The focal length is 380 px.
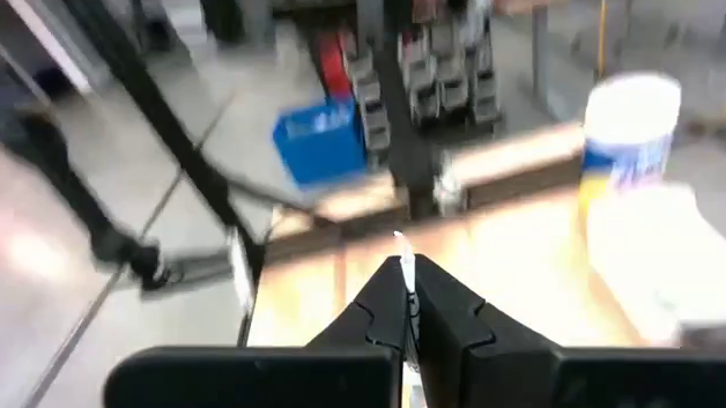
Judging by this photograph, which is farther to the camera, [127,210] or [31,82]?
[31,82]

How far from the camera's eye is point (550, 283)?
555 millimetres

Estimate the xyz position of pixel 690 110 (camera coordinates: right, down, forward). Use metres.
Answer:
(1.798, -0.514, 1.992)

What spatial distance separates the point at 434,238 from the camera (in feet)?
2.320

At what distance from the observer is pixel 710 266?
0.454m

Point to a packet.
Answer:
(409,276)

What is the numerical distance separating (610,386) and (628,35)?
380.8 cm

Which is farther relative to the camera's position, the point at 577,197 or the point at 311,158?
the point at 311,158

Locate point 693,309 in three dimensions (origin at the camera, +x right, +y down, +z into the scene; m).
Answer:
(0.366, 0.117, 0.402)

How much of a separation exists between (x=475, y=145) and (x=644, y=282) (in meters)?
1.942

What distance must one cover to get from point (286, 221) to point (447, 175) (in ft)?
1.266

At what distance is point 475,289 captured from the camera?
0.589 metres

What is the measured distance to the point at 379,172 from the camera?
2.461m

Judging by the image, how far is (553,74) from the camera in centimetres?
276.1

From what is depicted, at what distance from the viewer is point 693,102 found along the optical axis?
2.036 metres

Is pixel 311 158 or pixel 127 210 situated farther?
pixel 127 210

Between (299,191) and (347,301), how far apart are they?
6.076ft

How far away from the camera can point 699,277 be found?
0.444 m
